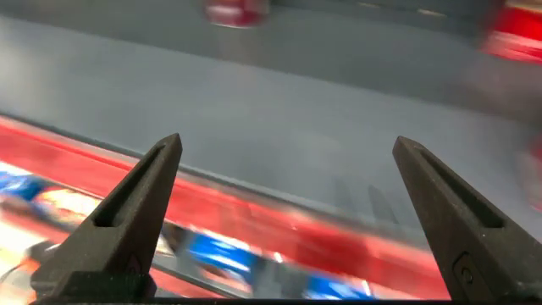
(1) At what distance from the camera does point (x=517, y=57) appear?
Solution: 29.6 cm
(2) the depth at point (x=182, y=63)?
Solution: 29.7 cm
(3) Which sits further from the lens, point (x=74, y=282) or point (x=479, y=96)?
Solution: Point (x=479, y=96)
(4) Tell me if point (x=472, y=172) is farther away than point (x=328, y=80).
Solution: No
